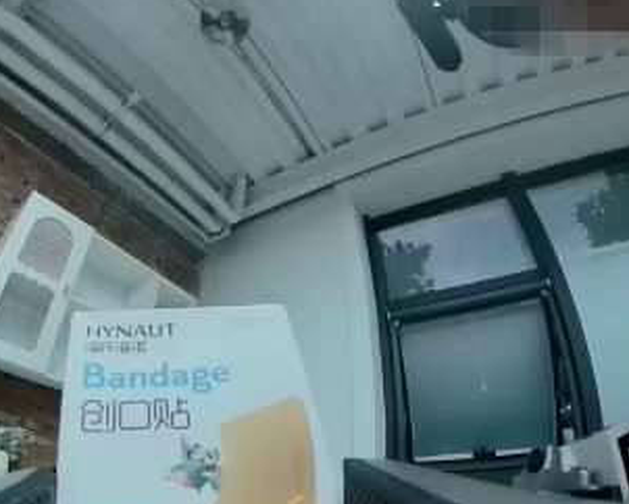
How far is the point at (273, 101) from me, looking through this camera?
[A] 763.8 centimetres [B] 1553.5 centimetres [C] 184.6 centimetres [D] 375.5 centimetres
C
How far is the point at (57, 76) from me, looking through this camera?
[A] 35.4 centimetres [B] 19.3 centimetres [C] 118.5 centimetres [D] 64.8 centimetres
C
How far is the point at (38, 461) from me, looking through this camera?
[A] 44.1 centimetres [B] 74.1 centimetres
B
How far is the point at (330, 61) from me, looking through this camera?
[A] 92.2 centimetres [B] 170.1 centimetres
B
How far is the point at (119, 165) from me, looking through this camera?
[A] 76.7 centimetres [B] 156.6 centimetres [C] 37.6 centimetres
B
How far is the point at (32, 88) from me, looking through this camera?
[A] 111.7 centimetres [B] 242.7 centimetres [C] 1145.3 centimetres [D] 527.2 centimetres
A
